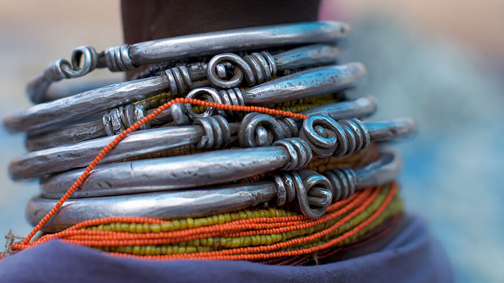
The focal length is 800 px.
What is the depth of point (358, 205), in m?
0.414
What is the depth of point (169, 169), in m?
0.356
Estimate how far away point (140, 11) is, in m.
0.432
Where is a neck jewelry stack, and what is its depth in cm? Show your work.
Location: (209, 148)
Opposite edges: (10, 165), (411, 131)
Span in the image = √((411 − 10)² + (165 − 131)²) = 402 px
Real span ≈ 19.0 cm
Distance from the camera = focal length × real span ÷ span in the image = 800 × 19.0 ÷ 402 = 37.8 cm
